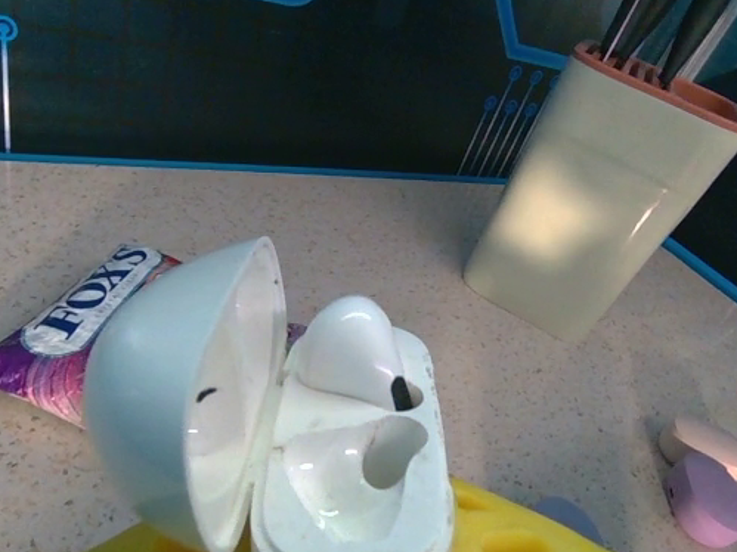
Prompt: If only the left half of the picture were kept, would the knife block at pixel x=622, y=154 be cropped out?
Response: yes

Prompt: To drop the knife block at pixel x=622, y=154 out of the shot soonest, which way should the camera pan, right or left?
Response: left

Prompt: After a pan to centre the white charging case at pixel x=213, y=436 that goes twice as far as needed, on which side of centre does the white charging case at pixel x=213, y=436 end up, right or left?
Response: right

